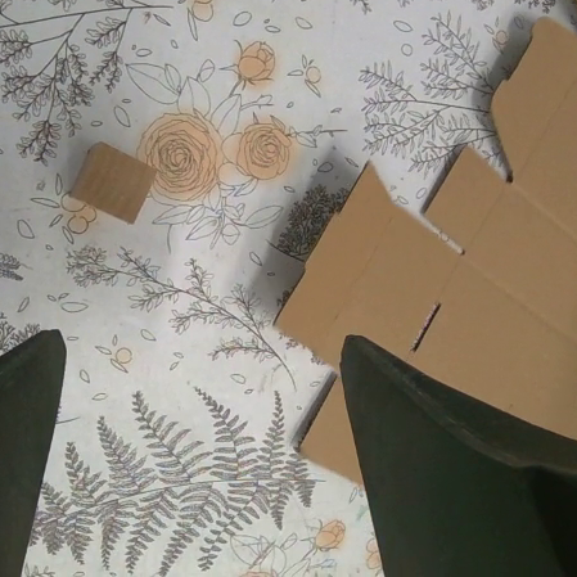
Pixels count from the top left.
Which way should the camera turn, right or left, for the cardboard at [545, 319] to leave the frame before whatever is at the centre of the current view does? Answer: left
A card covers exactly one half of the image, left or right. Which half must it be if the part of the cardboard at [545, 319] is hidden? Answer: right
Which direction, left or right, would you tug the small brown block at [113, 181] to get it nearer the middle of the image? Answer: right
